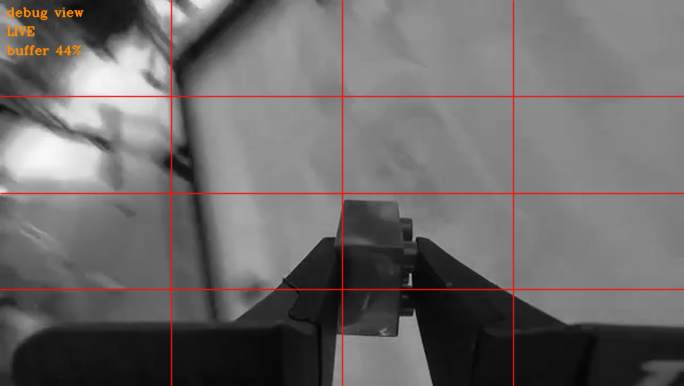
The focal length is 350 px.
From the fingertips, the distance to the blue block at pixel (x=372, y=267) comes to 1.5 cm.
